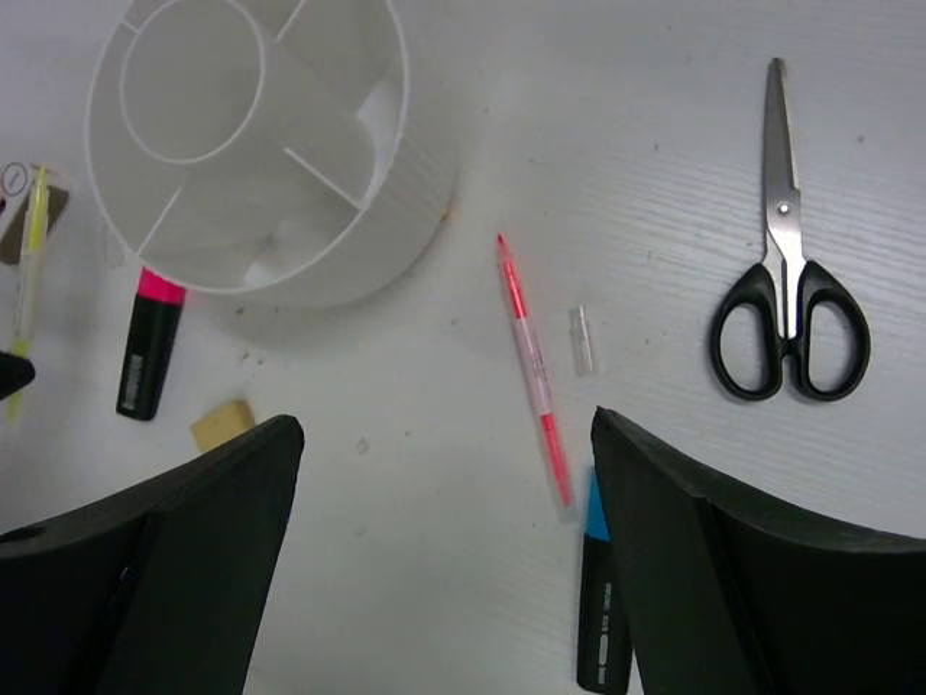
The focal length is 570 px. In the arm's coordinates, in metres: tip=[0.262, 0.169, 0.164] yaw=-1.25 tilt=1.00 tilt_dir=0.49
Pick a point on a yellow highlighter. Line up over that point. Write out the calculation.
Yellow highlighter: at (36, 220)
Spot straight below the gripper: (529, 417)
Error right in the picture ≈ -0.303 m
Error up in the picture ≈ 0.126 m
Picture right, in the arm's axes = (cos(yaw), sin(yaw)) = (cos(-1.25), sin(-1.25)) = (0.315, -0.949)
Picture up, in the arm's axes = (-sin(yaw), cos(yaw)) = (0.949, 0.315)
Move = error right * picture right + error up * picture up = -0.303 * (0.315, -0.949) + 0.126 * (0.949, 0.315) = (0.024, 0.327) m
Goal = tip + move = (0.262, 0.169) + (0.024, 0.327) = (0.286, 0.496) m
Length of the move = sqrt(0.024^2 + 0.327^2) = 0.328 m
Already lined up (within 0.02 m)? 0.328 >= 0.02, so no
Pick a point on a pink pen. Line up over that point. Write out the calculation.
Pink pen: at (528, 346)
Spot straight below the gripper: (529, 417)
Error right in the picture ≈ 0.001 m
Error up in the picture ≈ 0.034 m
Picture right, in the arm's axes = (cos(yaw), sin(yaw)) = (cos(-1.25), sin(-1.25)) = (0.315, -0.949)
Picture up, in the arm's axes = (-sin(yaw), cos(yaw)) = (0.949, 0.315)
Move = error right * picture right + error up * picture up = 0.001 * (0.315, -0.949) + 0.034 * (0.949, 0.315) = (0.033, 0.010) m
Goal = tip + move = (0.262, 0.169) + (0.033, 0.010) = (0.295, 0.179) m
Length of the move = sqrt(0.033^2 + 0.010^2) = 0.034 m
Already lined up (within 0.02 m)? 0.034 >= 0.02, so no
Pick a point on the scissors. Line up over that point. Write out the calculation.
Scissors: at (786, 285)
Spot straight below the gripper: (529, 417)
Error right in the picture ≈ 0.118 m
Error up in the picture ≈ 0.057 m
Picture right, in the arm's axes = (cos(yaw), sin(yaw)) = (cos(-1.25), sin(-1.25)) = (0.315, -0.949)
Picture up, in the arm's axes = (-sin(yaw), cos(yaw)) = (0.949, 0.315)
Move = error right * picture right + error up * picture up = 0.118 * (0.315, -0.949) + 0.057 * (0.949, 0.315) = (0.091, -0.094) m
Goal = tip + move = (0.262, 0.169) + (0.091, -0.094) = (0.353, 0.075) m
Length of the move = sqrt(0.091^2 + (-0.094)^2) = 0.131 m
Already lined up (within 0.02 m)? 0.131 >= 0.02, so no
